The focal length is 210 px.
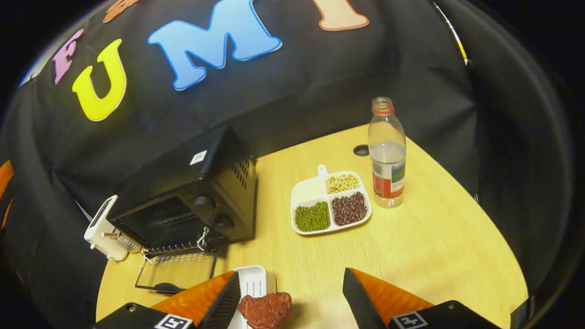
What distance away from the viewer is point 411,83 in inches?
19.70

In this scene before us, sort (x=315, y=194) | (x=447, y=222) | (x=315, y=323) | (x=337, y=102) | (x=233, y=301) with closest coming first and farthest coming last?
1. (x=233, y=301)
2. (x=315, y=323)
3. (x=447, y=222)
4. (x=315, y=194)
5. (x=337, y=102)

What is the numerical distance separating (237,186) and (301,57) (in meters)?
0.409

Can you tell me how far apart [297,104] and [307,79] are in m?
0.090

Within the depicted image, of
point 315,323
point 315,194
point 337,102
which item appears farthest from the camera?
point 337,102

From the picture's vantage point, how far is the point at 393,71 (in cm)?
49.0

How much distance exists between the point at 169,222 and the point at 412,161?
2.003ft

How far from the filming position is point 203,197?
30.5 cm

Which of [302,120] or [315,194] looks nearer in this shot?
[315,194]

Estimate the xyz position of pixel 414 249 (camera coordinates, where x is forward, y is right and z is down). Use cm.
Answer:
(24.9, 19.9, 14.6)

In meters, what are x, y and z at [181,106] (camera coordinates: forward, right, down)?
(0.500, -0.317, -0.204)

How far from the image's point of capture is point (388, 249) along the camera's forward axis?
26.9 cm

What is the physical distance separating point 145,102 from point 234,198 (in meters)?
0.468

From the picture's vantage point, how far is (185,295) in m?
0.082

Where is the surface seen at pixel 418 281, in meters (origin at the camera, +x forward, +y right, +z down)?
(0.201, 0.189, 0.185)

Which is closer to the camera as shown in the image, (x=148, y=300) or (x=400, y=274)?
(x=400, y=274)

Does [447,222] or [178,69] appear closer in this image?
[447,222]

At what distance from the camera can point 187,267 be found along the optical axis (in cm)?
34.7

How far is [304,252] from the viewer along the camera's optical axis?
1.041 ft

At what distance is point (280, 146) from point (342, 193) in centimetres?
29.3

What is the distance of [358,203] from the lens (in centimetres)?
35.7

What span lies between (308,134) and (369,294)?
0.542m

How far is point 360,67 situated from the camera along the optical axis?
487mm
